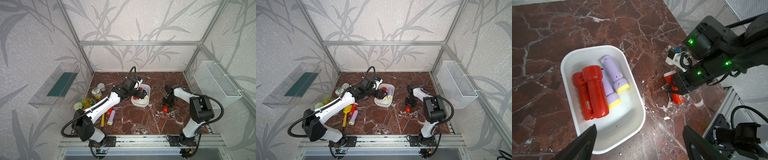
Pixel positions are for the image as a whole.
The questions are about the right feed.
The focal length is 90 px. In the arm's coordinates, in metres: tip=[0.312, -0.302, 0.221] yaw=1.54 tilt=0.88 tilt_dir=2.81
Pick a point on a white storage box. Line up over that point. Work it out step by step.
White storage box: pixel (622, 132)
Where the gripper would land: (616, 120)
Offset right in the image ≈ 0.017 m
Offset up in the image ≈ -0.026 m
Image right, in the arm's axes = (cos(yaw), sin(yaw)) = (cos(1.54), sin(1.54)) = (0.031, 1.000)
Image up, in the arm's axes = (-sin(yaw), cos(yaw)) = (-1.000, 0.031)
Move = offset right × image right + offset up × image up = 0.017 × (0.031, 1.000) + (-0.026) × (-1.000, 0.031) = (0.027, 0.016) m
Target = tip + move = (0.312, -0.302) + (0.027, 0.016) = (0.339, -0.286) m
Distance to move = √(0.027² + 0.016²) = 0.031 m
Already lined up (within 0.02 m)? 0.031 ≥ 0.02, so no
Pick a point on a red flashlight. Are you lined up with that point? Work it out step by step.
Red flashlight: pixel (677, 98)
Where the gripper would land: (616, 120)
Offset right in the image ≈ 0.215 m
Offset up in the image ≈ 0.072 m
Image right, in the arm's axes = (cos(yaw), sin(yaw)) = (cos(1.54), sin(1.54)) = (0.031, 1.000)
Image up, in the arm's axes = (-sin(yaw), cos(yaw)) = (-1.000, 0.031)
Move = offset right × image right + offset up × image up = 0.215 × (0.031, 1.000) + 0.072 × (-1.000, 0.031) = (-0.065, 0.217) m
Target = tip + move = (0.312, -0.302) + (-0.065, 0.217) = (0.247, -0.085) m
Distance to move = √((-0.065)² + 0.217²) = 0.227 m
Lined up (within 0.02 m)? 0.227 ≥ 0.02, so no
